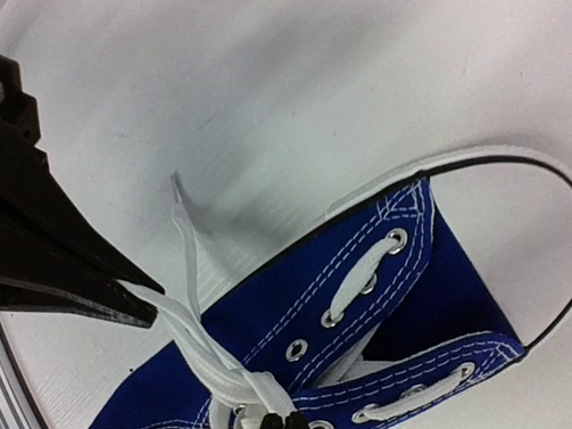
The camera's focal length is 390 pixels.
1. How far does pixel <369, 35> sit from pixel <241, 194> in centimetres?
10.4
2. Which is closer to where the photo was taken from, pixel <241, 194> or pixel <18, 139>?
pixel <18, 139>
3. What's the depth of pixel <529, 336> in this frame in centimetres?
11.0
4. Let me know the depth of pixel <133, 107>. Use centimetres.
23.5
